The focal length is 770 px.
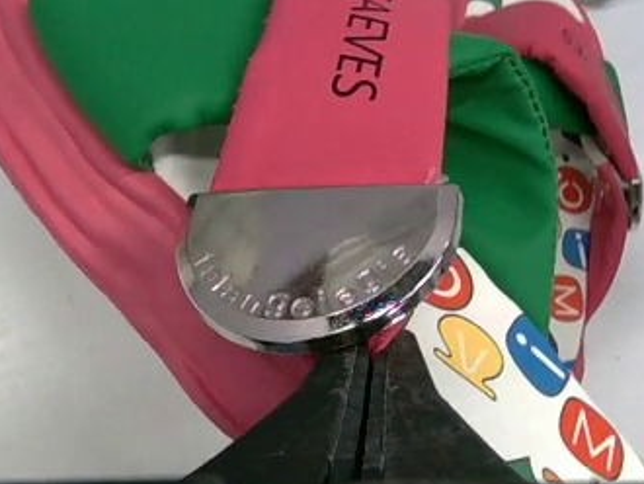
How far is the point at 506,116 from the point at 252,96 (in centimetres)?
7.6

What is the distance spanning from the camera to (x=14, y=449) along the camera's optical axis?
0.305 metres

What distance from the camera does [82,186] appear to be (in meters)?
0.168

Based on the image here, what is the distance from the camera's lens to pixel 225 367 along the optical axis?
0.501 feet

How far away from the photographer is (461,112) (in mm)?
204

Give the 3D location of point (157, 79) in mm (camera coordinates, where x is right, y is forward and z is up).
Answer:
(-34, 166, 34)

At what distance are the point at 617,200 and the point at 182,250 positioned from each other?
0.252 meters

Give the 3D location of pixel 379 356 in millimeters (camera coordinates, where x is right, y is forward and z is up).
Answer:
(10, 124, -19)

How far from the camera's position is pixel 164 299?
160 mm

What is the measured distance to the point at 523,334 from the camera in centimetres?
18.5

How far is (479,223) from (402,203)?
0.071 m

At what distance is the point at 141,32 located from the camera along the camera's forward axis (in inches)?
6.75

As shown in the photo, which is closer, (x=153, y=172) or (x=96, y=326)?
(x=153, y=172)

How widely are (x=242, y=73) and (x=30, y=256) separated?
18.4cm

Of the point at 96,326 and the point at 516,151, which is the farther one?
the point at 96,326

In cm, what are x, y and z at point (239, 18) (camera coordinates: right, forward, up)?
(-1.9, 18.3, 5.2)

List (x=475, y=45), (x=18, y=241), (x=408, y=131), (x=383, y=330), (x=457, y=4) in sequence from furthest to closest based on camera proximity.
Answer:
(x=457, y=4) → (x=18, y=241) → (x=475, y=45) → (x=408, y=131) → (x=383, y=330)

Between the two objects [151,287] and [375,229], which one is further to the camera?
[151,287]

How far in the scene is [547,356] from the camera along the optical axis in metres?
0.185

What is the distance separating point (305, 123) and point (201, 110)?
2.5 centimetres

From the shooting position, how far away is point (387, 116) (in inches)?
6.27

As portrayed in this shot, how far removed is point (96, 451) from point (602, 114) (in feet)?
0.829

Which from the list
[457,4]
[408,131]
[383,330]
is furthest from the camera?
[457,4]
